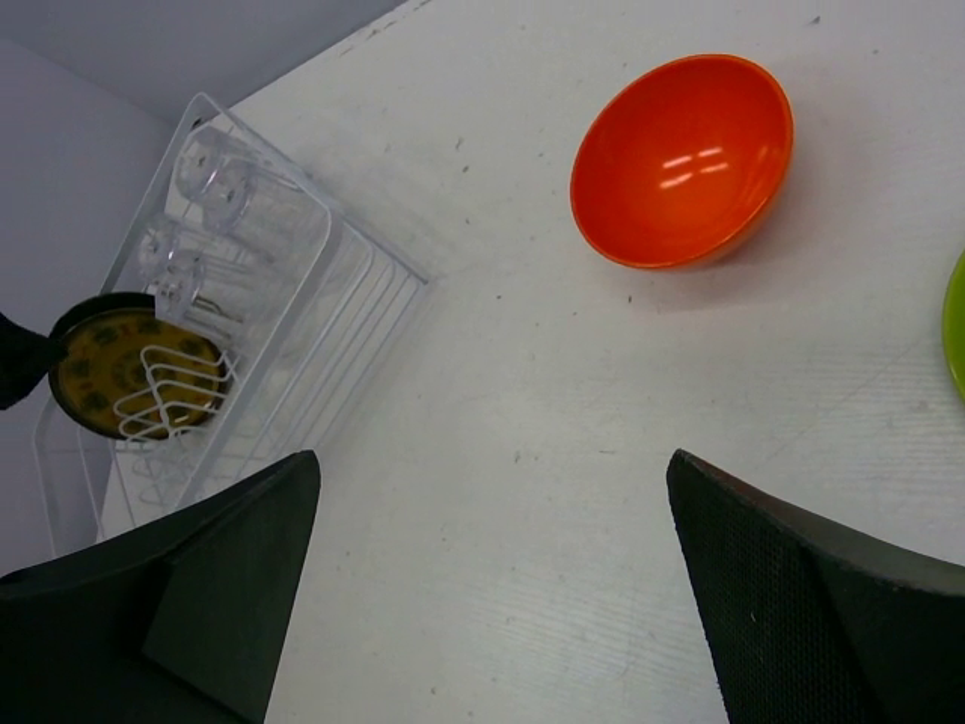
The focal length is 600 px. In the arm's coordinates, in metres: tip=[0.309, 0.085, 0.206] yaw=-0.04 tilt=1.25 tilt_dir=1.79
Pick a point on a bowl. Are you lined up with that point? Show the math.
Bowl: at (682, 159)
Spot straight below the gripper: (728, 492)
Error right in the image ≈ 0.004 m
Error up in the image ≈ 0.175 m
Image right, in the arm's axes = (cos(yaw), sin(yaw)) = (cos(-0.04), sin(-0.04)) = (0.999, -0.040)
Image up, in the arm's axes = (-sin(yaw), cos(yaw)) = (0.040, 0.999)
Move = error right · image right + error up · image up = 0.004 · (0.999, -0.040) + 0.175 · (0.040, 0.999) = (0.011, 0.175) m
Target = tip + move = (0.309, 0.085) + (0.011, 0.175) = (0.320, 0.260) m
Distance to move = √(0.011² + 0.175²) = 0.175 m
Lined up (within 0.02 m)? 0.175 ≥ 0.02, so no
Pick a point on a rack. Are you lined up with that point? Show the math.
Rack: at (300, 347)
Spot straight below the gripper: (728, 492)
Error right in the image ≈ -0.364 m
Error up in the image ≈ 0.149 m
Image right, in the arm's axes = (cos(yaw), sin(yaw)) = (cos(-0.04), sin(-0.04)) = (0.999, -0.040)
Image up, in the arm's axes = (-sin(yaw), cos(yaw)) = (0.040, 0.999)
Move = error right · image right + error up · image up = -0.364 · (0.999, -0.040) + 0.149 · (0.040, 0.999) = (-0.358, 0.163) m
Target = tip + move = (0.309, 0.085) + (-0.358, 0.163) = (-0.049, 0.248) m
Distance to move = √((-0.358)² + 0.163²) = 0.393 m
Lined up (within 0.02 m)? 0.393 ≥ 0.02, so no
